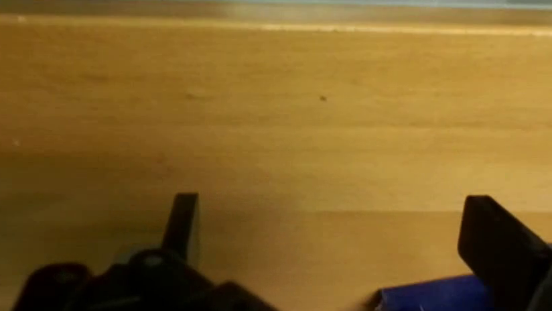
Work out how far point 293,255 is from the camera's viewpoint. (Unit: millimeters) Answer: 322 millimeters
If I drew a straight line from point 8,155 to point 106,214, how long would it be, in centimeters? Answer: 6.4 centimeters
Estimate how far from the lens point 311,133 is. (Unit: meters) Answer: 0.271 meters
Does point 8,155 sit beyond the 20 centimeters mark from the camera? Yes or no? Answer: yes
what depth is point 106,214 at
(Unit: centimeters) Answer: 28.9 centimeters
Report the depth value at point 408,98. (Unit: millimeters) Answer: 266 millimeters
